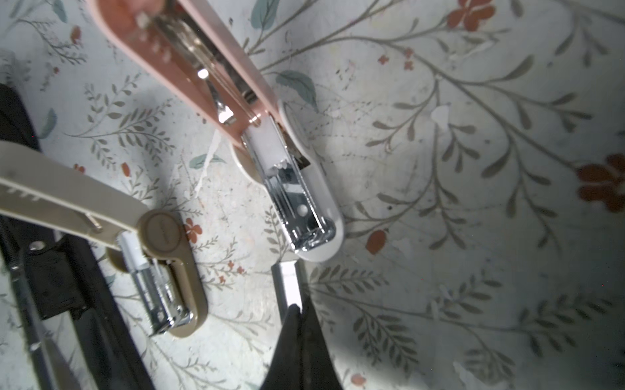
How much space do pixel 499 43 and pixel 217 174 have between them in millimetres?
136

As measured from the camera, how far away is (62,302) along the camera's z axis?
129mm

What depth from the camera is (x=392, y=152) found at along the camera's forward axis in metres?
0.098

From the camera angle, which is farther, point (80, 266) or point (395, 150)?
point (80, 266)

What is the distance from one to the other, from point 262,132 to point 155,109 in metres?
0.089

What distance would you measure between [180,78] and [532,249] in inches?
5.32

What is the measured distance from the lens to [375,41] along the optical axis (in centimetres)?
9.8

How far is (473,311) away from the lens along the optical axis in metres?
0.093

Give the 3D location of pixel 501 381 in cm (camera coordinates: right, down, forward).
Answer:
(7.2, 6.7, 9.1)

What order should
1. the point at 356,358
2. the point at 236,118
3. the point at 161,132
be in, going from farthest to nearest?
the point at 161,132, the point at 356,358, the point at 236,118

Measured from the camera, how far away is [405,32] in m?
0.095

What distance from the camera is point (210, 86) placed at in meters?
0.075

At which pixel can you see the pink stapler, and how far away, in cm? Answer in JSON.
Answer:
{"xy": [187, 64], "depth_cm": 6.8}

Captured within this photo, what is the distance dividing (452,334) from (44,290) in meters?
0.218

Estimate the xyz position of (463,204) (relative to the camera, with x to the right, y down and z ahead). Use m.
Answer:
(0.060, 0.004, 0.092)

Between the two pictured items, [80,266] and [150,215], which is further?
[80,266]

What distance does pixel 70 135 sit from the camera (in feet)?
0.500

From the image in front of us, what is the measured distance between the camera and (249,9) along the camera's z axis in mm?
113
